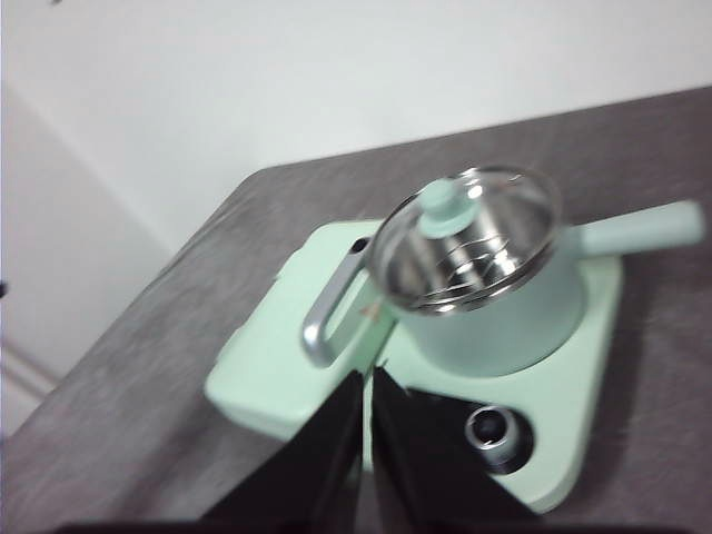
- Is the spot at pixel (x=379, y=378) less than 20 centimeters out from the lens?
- Yes
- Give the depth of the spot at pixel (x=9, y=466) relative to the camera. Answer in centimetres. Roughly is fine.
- 73 centimeters
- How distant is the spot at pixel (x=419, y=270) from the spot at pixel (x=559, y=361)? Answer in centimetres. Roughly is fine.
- 13 centimeters
